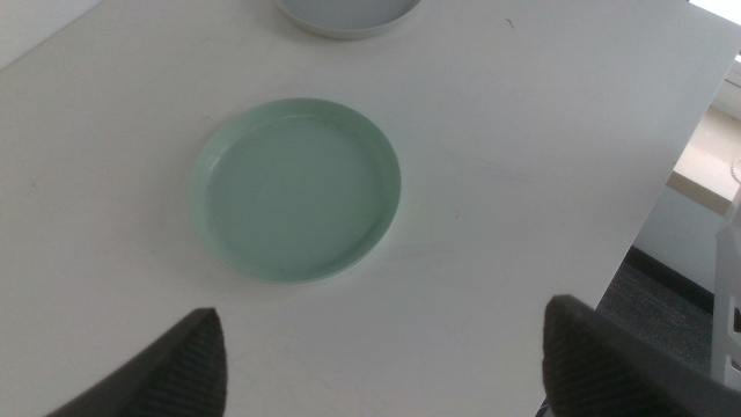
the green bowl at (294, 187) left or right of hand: left
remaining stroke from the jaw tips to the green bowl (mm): 370
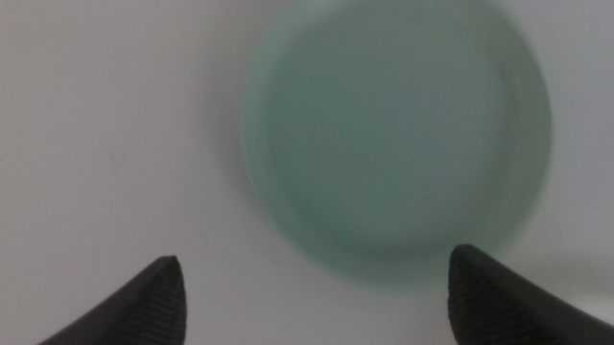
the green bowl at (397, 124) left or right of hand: right
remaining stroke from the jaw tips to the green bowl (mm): 172
